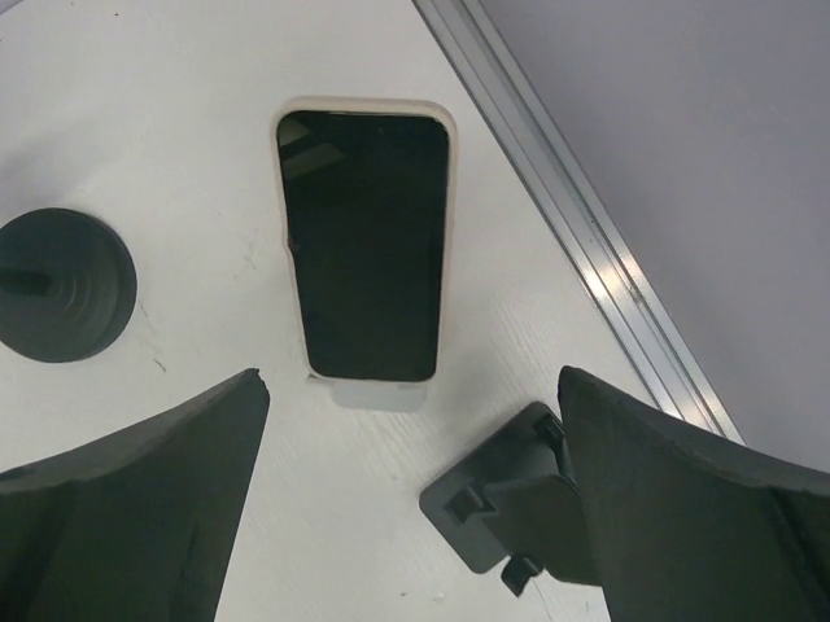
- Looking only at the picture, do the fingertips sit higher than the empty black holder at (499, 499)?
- Yes.
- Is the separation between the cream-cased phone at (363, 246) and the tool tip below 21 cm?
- Yes.
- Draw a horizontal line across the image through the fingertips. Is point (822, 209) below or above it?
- Above.
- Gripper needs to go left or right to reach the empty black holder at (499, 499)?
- Right.
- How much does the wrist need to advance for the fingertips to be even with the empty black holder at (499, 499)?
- 0.7 in.
